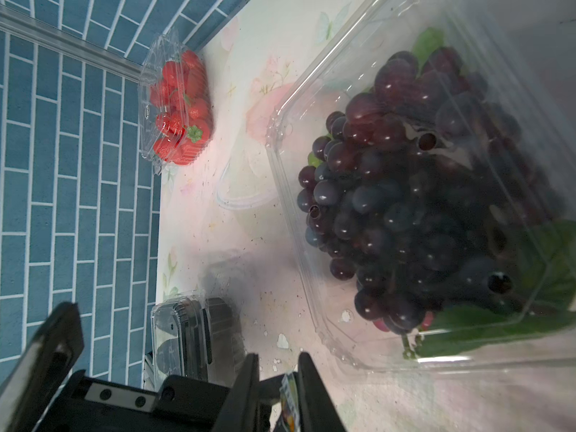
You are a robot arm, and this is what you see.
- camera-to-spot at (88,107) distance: 55.8 cm
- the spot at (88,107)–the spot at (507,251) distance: 77.1 cm
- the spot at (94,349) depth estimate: 57.2 cm
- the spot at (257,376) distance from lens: 9.3 cm
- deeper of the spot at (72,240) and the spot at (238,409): the spot at (72,240)
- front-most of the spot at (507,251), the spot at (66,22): the spot at (507,251)
